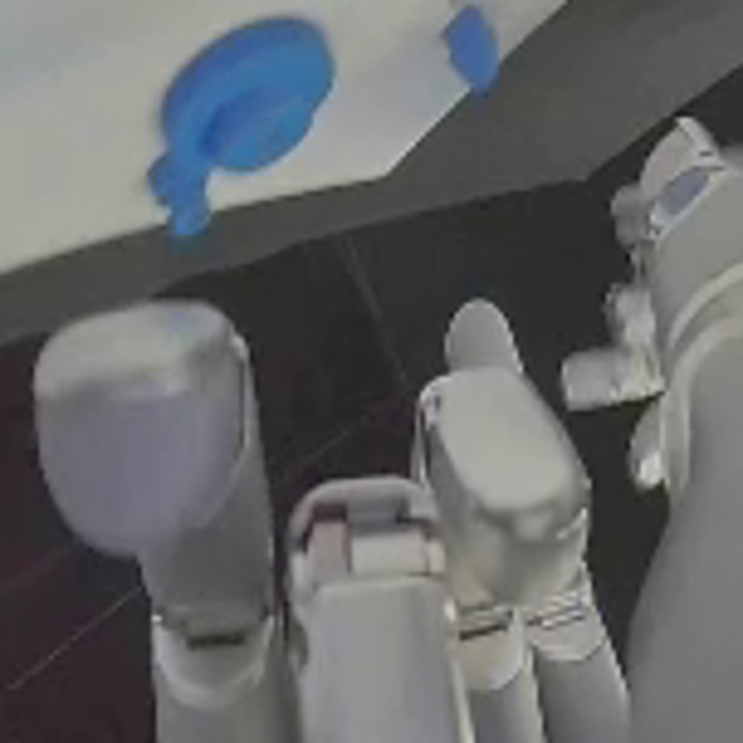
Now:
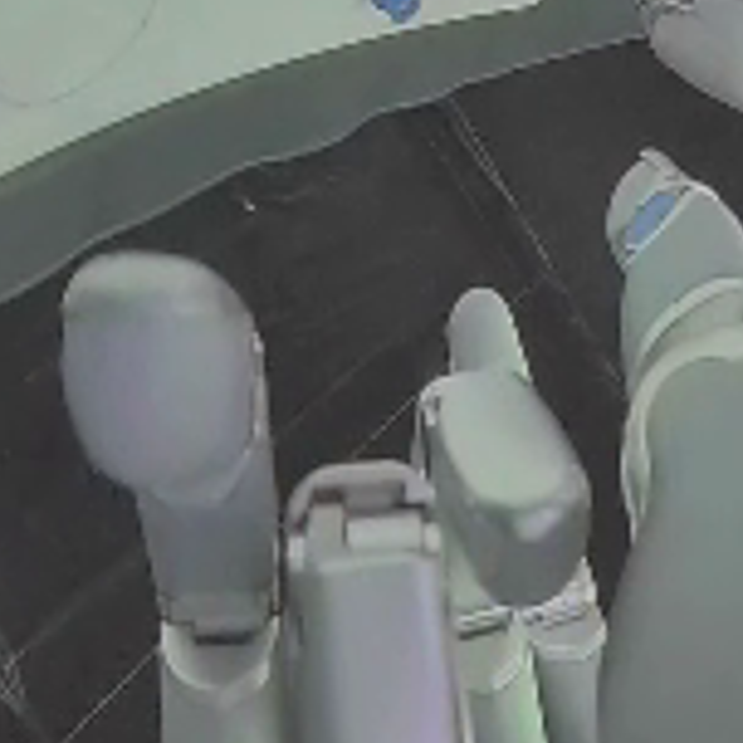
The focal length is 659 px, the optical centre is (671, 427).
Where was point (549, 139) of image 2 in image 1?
[411, 261]
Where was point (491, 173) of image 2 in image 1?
[345, 285]
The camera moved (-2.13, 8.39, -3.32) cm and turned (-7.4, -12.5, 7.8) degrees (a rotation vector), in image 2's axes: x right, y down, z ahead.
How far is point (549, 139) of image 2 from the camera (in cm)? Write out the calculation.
Match in image 1: (411, 261)
Lens distortion: too large to triangulate
Depth by eye ~ 98.3 cm
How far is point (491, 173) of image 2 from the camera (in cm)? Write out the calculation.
Match in image 1: (345, 285)
Lens distortion: too large to triangulate
Depth by eye ~ 95.4 cm
